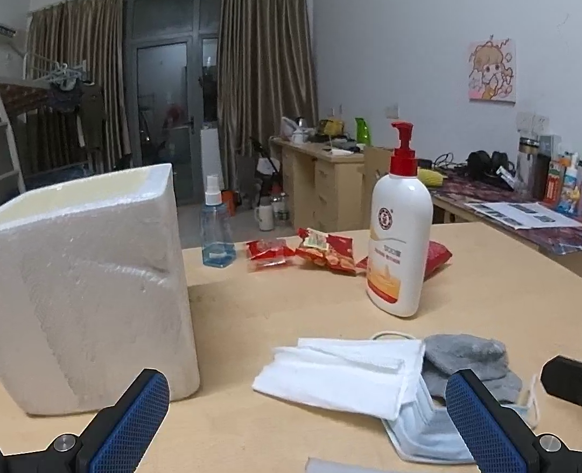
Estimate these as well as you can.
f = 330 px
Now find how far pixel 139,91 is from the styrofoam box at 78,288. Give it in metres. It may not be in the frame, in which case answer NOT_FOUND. 3.82 m
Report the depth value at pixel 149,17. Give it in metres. 2.93 m
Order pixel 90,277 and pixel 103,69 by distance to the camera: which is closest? pixel 90,277
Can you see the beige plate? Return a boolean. false
